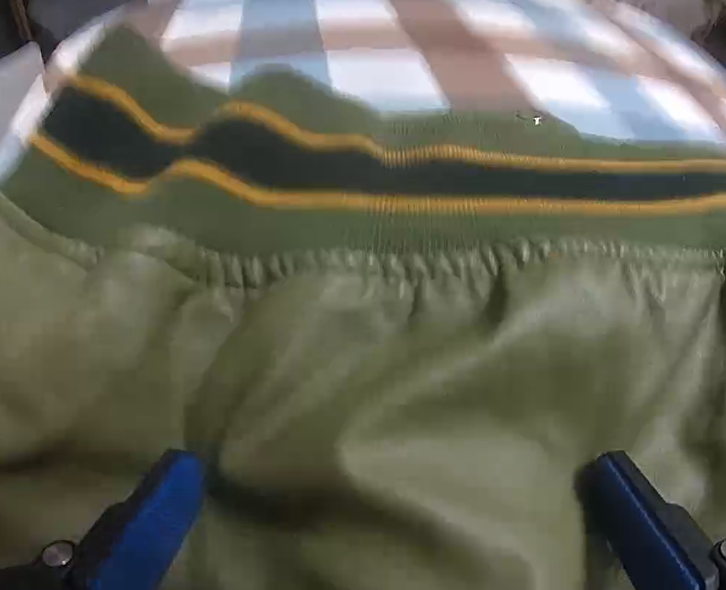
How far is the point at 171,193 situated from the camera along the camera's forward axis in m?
0.134

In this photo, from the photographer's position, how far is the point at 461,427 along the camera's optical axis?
0.329 feet

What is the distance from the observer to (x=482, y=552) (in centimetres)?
8.0

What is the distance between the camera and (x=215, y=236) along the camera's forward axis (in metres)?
0.132

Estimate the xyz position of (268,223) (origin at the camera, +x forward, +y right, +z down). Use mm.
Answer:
(132, -28, -21)

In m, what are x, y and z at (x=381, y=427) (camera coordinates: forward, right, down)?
(0.097, 0.004, 0.029)

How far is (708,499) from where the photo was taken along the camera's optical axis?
92mm

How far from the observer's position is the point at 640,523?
0.237 ft

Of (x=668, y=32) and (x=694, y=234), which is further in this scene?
(x=668, y=32)

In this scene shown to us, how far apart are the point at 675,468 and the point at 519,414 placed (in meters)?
0.053

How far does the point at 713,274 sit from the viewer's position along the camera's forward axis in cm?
13.5

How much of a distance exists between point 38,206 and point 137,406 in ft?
0.282

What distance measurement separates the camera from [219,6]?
0.335m

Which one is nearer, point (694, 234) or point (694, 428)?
point (694, 428)

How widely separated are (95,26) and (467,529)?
1.578 ft

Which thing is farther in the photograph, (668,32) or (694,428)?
(668,32)

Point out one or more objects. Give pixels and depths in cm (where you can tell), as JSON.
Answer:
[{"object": "olive green jacket", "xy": [395, 358], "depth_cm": 11.1}, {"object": "checked table", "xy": [432, 42]}]

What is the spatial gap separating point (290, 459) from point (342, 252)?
6.1 cm
